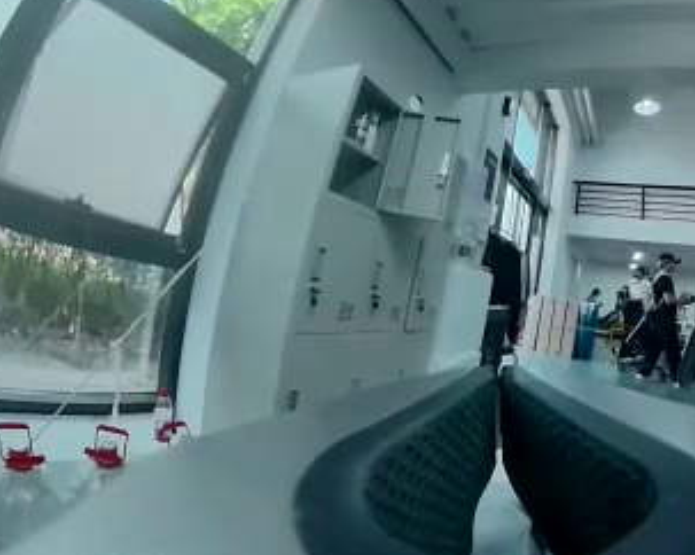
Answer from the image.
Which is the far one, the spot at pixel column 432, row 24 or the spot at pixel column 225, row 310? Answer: the spot at pixel column 432, row 24
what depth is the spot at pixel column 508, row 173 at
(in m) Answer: 3.81 meters
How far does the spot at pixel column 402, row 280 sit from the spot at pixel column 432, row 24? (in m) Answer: 1.77 meters
